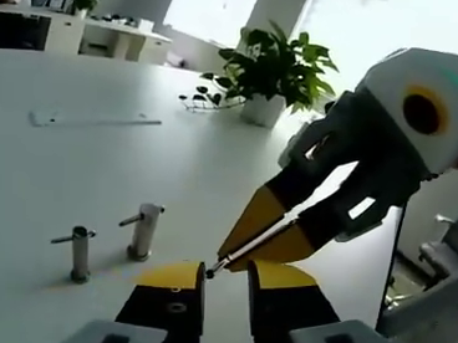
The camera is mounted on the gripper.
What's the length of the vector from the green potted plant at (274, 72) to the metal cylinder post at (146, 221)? About 27.3 in apart.
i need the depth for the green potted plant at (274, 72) Around 31.7 in.
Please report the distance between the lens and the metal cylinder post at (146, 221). The depth is 9.0 in.
